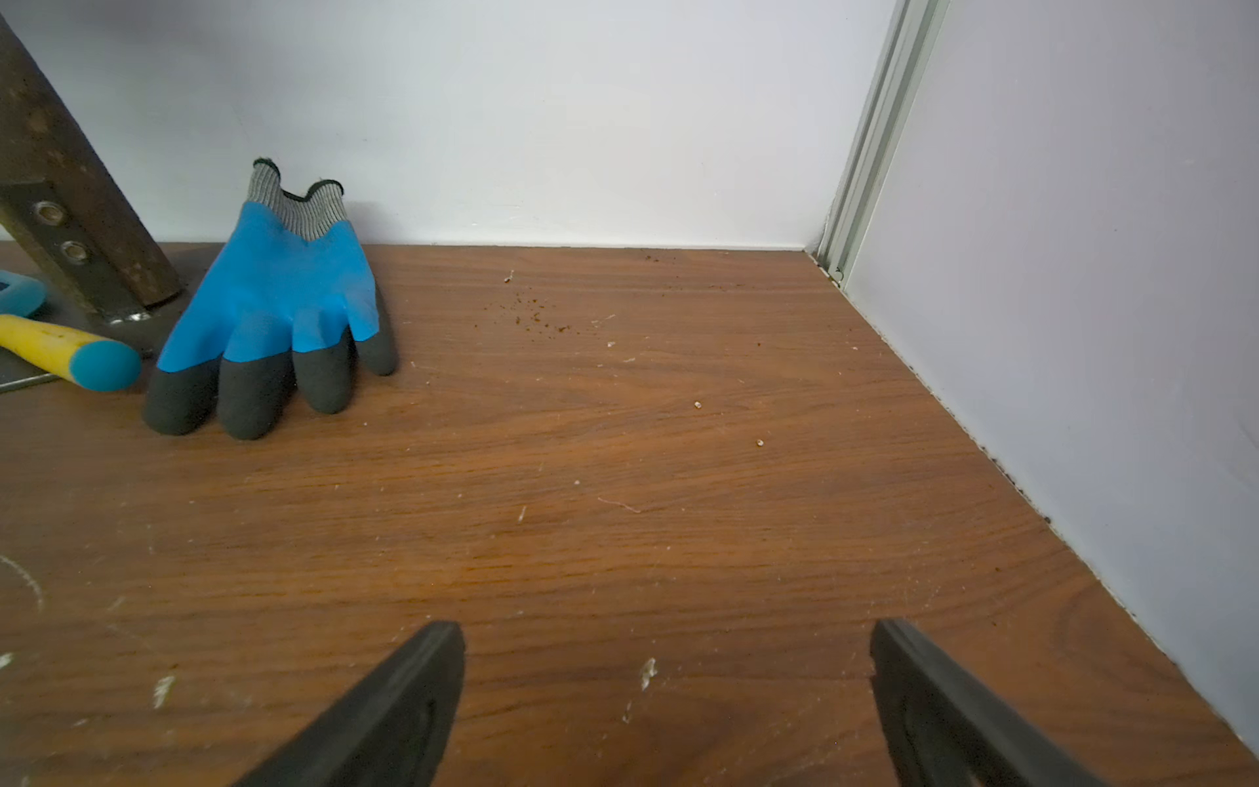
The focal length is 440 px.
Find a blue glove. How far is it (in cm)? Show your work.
Position in the image: (286, 296)
Edge pixels: (201, 284), (384, 374)
Span in the image = √((384 - 201)² + (374 - 284)²) = 204 px
Real span ≈ 12.1 cm
Distance from the camera = focal length × real span / span in the image = 440 × 12.1 / 204 = 26.1 cm
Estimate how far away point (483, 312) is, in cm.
34.8
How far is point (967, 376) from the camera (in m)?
0.361
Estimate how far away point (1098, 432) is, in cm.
27.2
